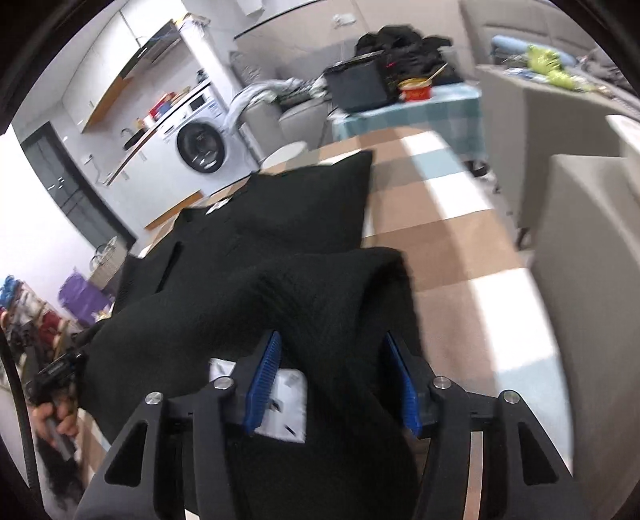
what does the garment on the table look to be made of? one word Fabric
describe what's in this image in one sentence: A gripper with two blue-padded jaws is over a dark garment on a checked tablecloth, with sofas, a washing machine and a kitchen counter in the background.
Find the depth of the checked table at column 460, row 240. The picture puts the checked table at column 460, row 240 at a depth of 17.6 cm.
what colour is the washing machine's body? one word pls White
